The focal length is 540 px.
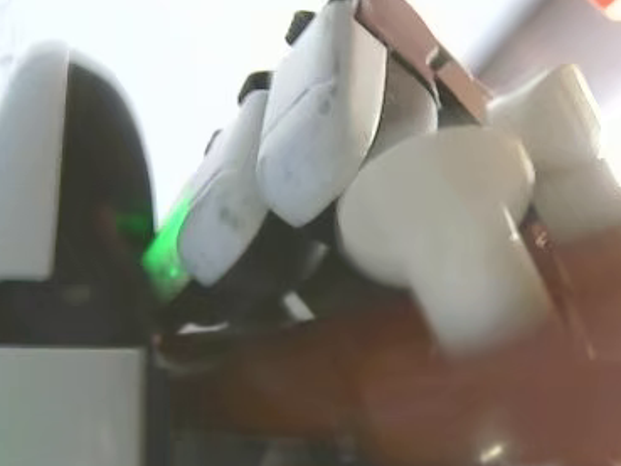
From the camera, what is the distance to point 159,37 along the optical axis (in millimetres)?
197

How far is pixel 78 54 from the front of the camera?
18.2 cm

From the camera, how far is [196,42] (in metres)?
0.210

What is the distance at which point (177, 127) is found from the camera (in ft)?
0.800

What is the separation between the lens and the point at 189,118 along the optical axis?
24.5 cm

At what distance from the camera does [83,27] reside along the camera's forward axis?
17.5 cm

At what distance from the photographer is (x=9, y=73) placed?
17.2 cm

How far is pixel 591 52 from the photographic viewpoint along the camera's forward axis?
384mm

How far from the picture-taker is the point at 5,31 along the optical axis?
0.161 m
